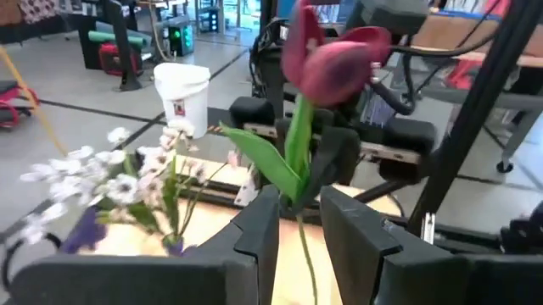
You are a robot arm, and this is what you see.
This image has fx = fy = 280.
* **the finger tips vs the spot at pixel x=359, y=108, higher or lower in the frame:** lower
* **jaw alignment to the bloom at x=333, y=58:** 3 cm to the right; 5 cm up
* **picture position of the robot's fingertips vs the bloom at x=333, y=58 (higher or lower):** lower
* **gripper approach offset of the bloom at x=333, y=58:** 9 cm
